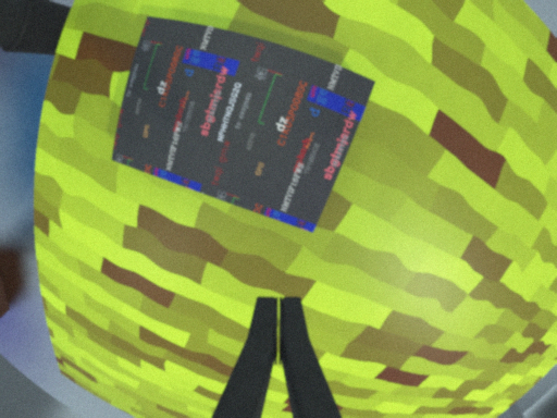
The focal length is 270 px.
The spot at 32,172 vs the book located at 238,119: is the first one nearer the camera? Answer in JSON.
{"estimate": false}

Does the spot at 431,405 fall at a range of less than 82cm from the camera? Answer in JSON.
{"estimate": true}

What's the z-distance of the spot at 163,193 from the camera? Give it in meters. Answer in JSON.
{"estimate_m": 0.283}

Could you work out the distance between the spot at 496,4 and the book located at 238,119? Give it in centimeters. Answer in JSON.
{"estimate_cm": 32.4}

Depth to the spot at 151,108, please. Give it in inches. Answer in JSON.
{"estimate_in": 8.6}

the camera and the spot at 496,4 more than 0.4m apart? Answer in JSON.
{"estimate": false}

